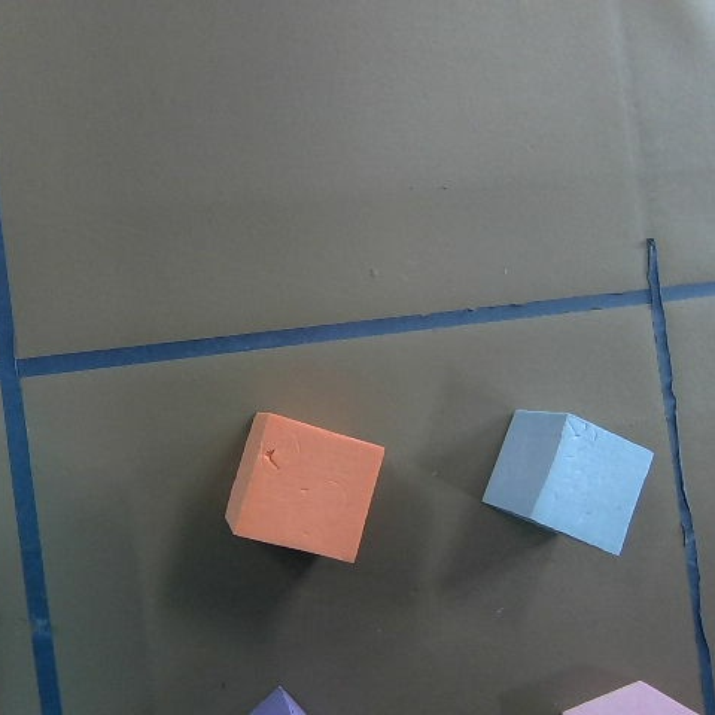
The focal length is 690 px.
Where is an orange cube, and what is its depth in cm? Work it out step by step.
Position in the image: (301, 495)
Opposite edges: (288, 545), (319, 427)
Apparent size = sqrt((319 - 288)^2 + (545 - 427)^2) = 122 px
Real size: about 5.9 cm
Depth = focal length * real size / apparent size = 690 * 5.9 / 122 = 33.4 cm
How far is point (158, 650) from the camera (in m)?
0.374
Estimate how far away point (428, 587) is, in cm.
41.5
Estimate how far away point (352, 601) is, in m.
0.402
